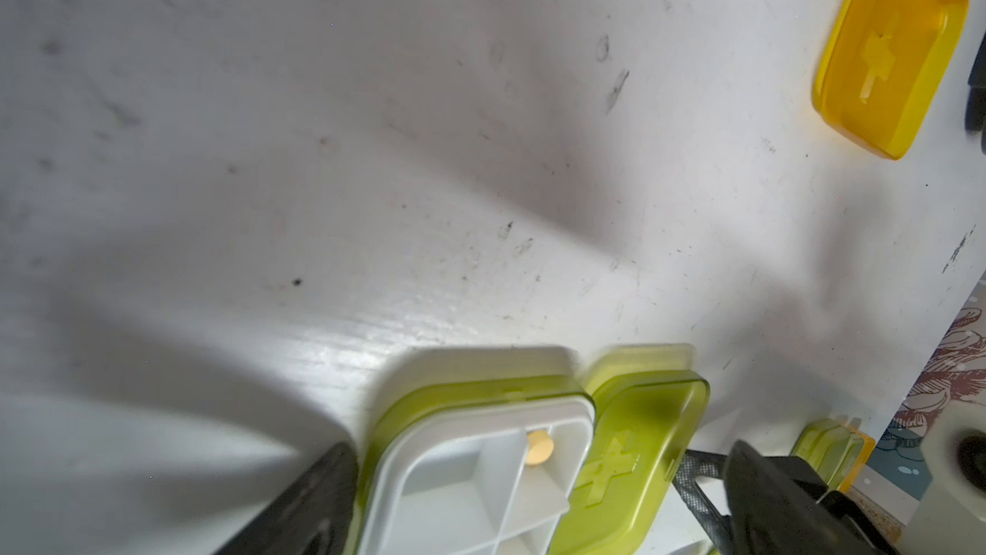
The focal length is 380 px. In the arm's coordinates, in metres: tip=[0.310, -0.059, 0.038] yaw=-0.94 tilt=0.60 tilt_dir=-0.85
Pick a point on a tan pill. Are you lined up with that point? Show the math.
Tan pill: at (540, 447)
Going straight down, the gripper lands at: (517, 430)
Offset right in the image ~ 0.011 m
Offset up in the image ~ -0.018 m
Image right, in the arm's axes = (cos(yaw), sin(yaw)) = (cos(-0.94), sin(-0.94)) = (0.590, -0.808)
Image up, in the arm's axes = (-sin(yaw), cos(yaw)) = (0.808, 0.590)
Move = offset right * image right + offset up * image up = 0.011 * (0.590, -0.808) + (-0.018) * (0.808, 0.590) = (-0.008, -0.020) m
Target = tip + move = (0.310, -0.059) + (-0.008, -0.020) = (0.302, -0.079) m
Length of the move = sqrt((-0.008)**2 + (-0.020)**2) = 0.022 m
Lined up (within 0.02 m)? 0.022 >= 0.02, so no
